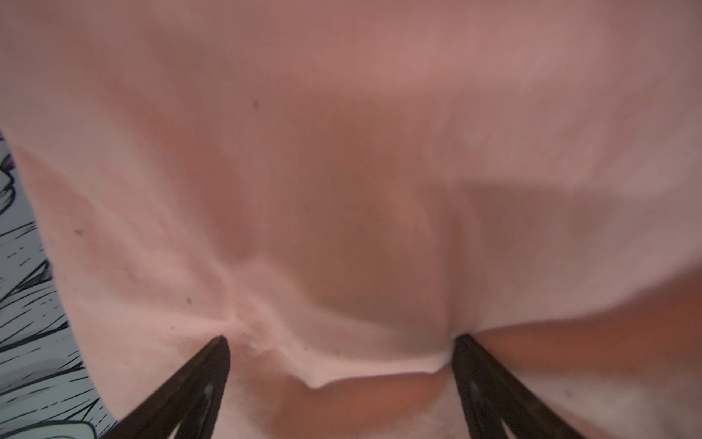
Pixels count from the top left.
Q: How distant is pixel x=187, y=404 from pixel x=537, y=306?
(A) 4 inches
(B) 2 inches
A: A
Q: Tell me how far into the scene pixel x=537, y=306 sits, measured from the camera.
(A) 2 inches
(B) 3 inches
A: B
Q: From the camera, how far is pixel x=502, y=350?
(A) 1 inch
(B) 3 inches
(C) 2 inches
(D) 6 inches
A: B
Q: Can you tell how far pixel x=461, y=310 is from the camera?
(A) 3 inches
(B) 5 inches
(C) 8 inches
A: A
